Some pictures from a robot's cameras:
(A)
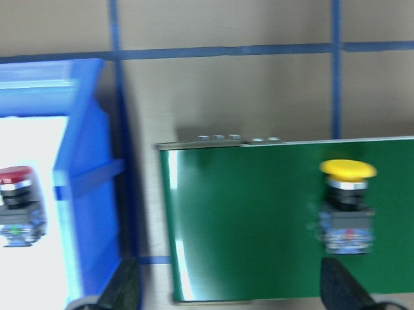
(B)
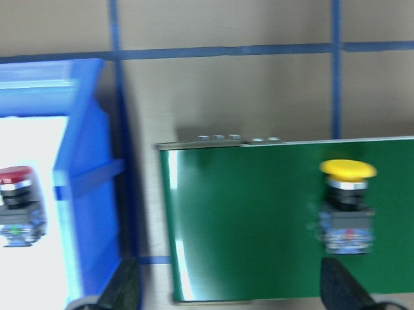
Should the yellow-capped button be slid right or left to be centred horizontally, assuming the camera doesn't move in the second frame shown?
Left.
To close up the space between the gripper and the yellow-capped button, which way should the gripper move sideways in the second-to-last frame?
Right.
